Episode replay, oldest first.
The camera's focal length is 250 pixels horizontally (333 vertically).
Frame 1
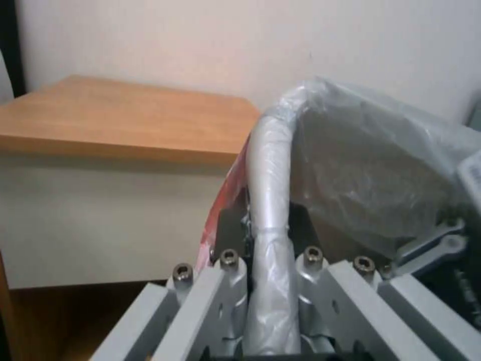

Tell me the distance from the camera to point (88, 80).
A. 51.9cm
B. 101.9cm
A
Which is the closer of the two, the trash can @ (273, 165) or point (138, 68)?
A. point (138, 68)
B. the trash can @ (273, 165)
B
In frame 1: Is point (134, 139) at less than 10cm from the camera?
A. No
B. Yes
A
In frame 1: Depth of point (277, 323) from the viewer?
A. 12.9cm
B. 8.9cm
B
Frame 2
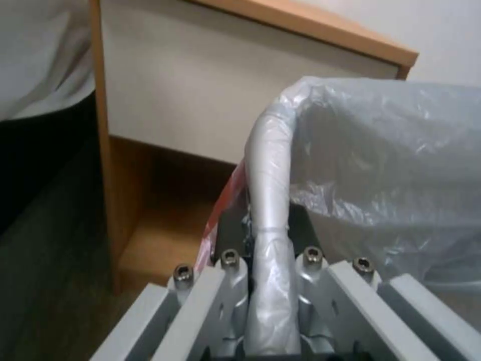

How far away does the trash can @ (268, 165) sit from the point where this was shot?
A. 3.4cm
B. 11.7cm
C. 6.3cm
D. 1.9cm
B
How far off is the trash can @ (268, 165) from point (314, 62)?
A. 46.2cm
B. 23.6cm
B
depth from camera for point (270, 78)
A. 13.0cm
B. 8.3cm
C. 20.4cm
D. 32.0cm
D
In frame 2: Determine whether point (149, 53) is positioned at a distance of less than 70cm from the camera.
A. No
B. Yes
B
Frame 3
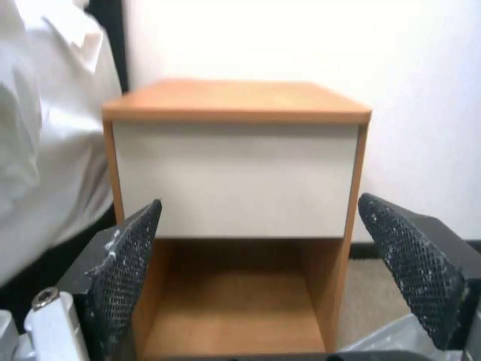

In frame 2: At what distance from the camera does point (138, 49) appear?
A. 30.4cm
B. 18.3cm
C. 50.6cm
A
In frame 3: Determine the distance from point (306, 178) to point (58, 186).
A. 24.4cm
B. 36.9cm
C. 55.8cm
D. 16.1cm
B
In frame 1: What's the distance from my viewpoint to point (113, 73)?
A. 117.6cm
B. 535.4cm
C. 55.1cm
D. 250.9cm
C
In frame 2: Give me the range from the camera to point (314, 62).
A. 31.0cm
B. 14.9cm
A
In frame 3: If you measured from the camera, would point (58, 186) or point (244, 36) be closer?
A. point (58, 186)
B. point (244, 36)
A
